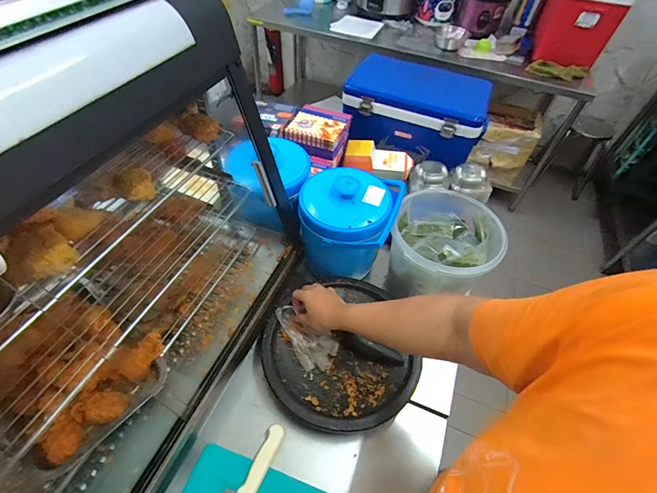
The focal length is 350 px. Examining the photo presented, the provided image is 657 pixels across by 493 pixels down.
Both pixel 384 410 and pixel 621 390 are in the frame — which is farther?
pixel 384 410

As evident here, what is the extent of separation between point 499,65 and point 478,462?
2069 millimetres

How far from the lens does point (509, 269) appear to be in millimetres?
1835

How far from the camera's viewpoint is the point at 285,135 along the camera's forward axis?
3.724 feet

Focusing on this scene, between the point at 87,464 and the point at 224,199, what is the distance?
55.9cm

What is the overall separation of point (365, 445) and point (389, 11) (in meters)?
2.378

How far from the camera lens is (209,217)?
868 mm

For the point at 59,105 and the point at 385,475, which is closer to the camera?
the point at 59,105

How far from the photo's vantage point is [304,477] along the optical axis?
65.3 cm

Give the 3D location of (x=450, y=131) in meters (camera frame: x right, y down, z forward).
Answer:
(0.405, -0.383, 1.157)

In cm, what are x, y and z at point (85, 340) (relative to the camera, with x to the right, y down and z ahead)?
(-41.0, 16.0, 58.8)

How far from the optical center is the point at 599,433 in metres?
0.232

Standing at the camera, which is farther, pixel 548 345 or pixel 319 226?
pixel 319 226

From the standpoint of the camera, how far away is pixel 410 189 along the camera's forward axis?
3.817 feet

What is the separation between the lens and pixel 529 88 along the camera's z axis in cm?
178.3

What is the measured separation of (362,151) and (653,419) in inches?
43.84

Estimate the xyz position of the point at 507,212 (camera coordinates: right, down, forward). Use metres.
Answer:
(1.171, -0.225, 2.276)

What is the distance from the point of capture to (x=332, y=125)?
115.0 cm

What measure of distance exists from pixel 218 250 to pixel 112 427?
1.352ft

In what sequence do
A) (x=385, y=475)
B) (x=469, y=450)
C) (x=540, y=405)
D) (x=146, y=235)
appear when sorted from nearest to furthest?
1. (x=540, y=405)
2. (x=469, y=450)
3. (x=385, y=475)
4. (x=146, y=235)

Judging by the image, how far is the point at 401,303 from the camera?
0.594 m

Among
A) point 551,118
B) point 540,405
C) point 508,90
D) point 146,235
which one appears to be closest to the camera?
point 540,405

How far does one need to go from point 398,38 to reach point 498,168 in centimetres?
97.1
